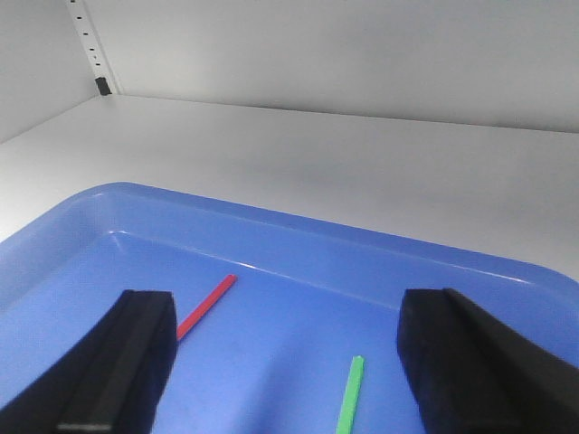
> Give the depth of the spot at (128, 284) relative to the camera.
272 mm
> closer one? the spot at (208, 262) / the spot at (53, 395)
The spot at (53, 395)
> what is distance of the spot at (214, 316) to the camera
239 mm
> Let me know whether the spot at (553, 264) is farther from the camera than 100 mm.
Yep
> Estimate how far from the lens the spot at (394, 104) is.
398 mm
> Depth estimate for the spot at (293, 298), please.
241 mm
